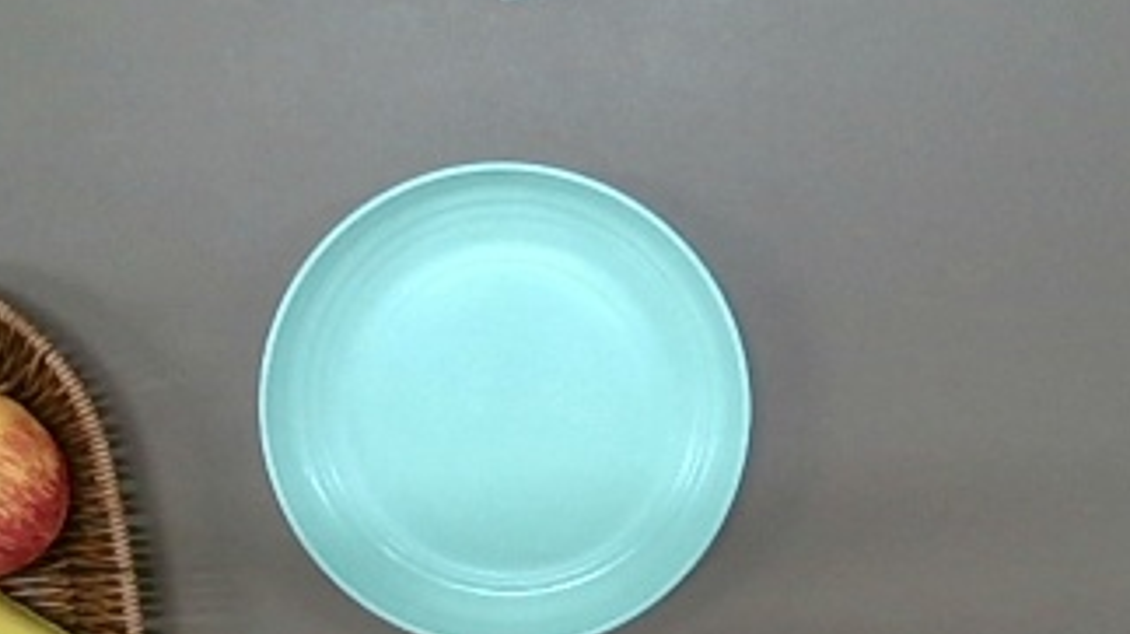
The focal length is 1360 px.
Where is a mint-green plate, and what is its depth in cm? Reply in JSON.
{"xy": [509, 404], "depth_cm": 56.4}
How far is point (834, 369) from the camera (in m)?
0.562
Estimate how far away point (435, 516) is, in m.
0.570
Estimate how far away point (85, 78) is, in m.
0.558
